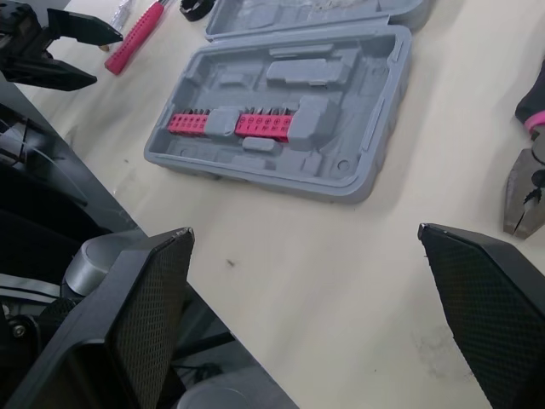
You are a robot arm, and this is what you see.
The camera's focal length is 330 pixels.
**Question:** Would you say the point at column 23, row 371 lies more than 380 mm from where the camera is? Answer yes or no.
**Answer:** no

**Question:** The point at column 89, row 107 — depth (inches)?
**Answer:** 16.5 in

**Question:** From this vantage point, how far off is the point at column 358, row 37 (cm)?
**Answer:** 22.6 cm

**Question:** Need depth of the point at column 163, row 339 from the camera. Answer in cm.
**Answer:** 7.6 cm

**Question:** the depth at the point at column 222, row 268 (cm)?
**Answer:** 21.8 cm

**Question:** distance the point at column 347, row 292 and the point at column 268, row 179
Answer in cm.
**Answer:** 8.2 cm

